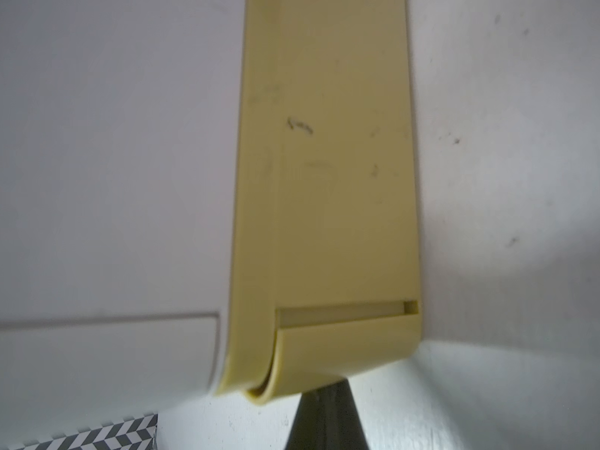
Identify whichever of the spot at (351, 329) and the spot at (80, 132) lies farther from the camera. the spot at (351, 329)
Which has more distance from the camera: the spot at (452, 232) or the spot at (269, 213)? the spot at (452, 232)
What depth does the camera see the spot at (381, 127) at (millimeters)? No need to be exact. 84 mm
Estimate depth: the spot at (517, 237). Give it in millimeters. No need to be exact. 68 mm
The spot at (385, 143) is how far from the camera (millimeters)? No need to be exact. 84 mm
